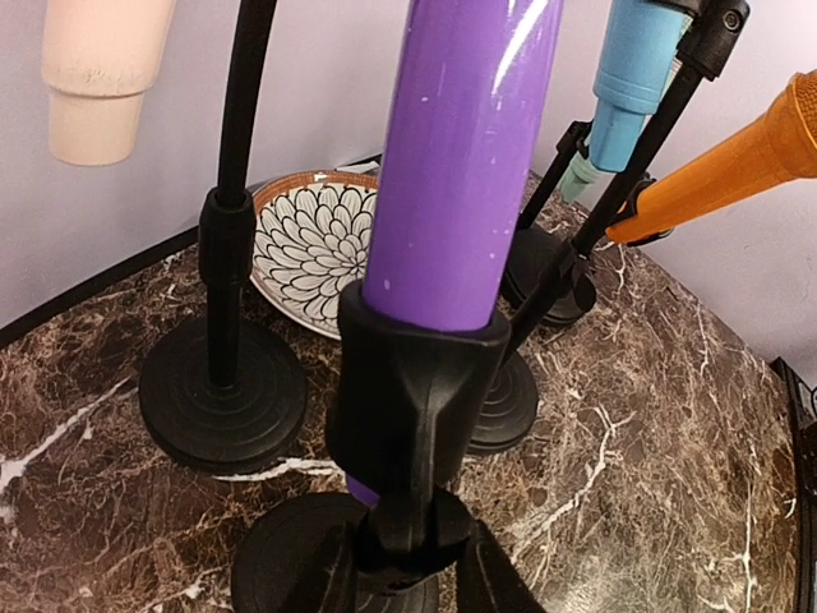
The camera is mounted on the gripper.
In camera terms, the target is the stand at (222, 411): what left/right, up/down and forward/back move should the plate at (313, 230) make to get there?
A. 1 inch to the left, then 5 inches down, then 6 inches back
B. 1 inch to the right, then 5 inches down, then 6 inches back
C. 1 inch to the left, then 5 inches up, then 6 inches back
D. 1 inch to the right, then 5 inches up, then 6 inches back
A. 1 inch to the left, then 5 inches down, then 6 inches back
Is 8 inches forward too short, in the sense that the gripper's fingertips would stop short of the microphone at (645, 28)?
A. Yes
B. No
B. No
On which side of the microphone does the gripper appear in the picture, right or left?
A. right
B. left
B. left
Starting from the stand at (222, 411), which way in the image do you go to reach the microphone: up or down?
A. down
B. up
B. up
